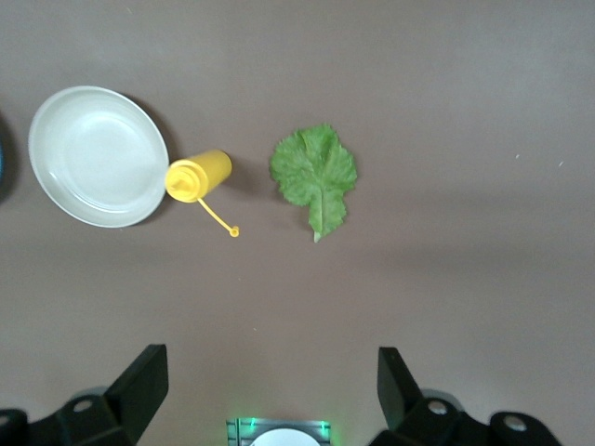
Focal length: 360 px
Prompt: width of the lettuce leaf?
Response: 11.3 centimeters

